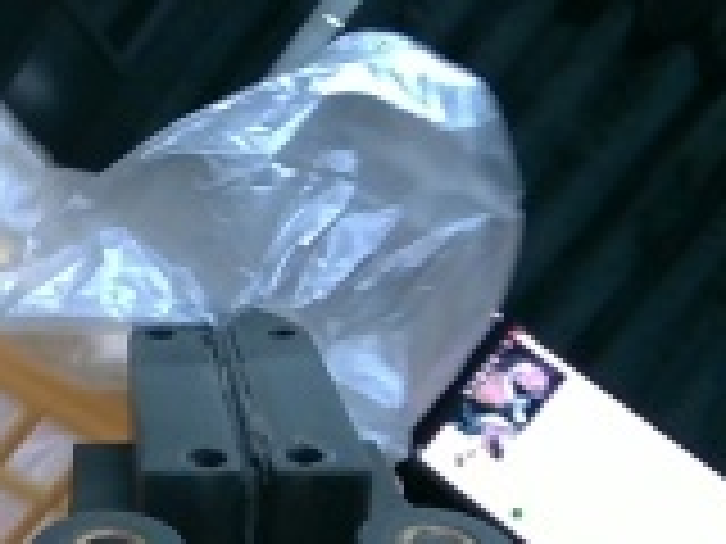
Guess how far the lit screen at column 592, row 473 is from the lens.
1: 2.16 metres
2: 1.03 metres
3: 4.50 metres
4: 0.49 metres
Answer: 1
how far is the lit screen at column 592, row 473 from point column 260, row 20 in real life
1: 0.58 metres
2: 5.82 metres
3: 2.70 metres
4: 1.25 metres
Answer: 4
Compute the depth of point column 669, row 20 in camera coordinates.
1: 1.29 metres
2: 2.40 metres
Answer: 2
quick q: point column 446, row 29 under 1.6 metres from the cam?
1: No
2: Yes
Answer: 1
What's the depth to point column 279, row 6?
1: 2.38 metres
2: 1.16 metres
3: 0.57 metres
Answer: 1
